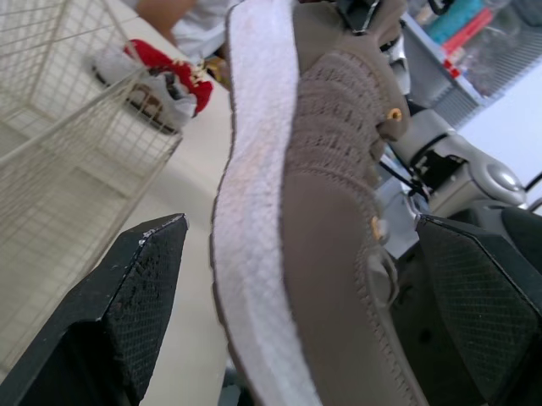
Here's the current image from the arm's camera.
Depth reading at point (171, 271)? No need to be exact.
About 3 inches.
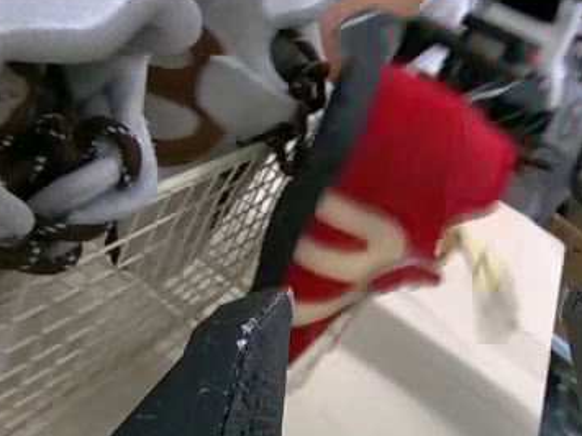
Depth reading at point (177, 161)? No need to be exact.
About 9 inches.
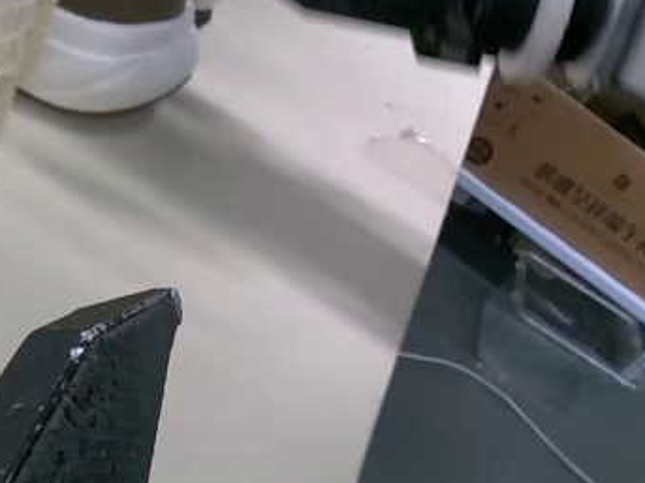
Depth reading at point (232, 70)? No need to be exact.
About 16 inches.
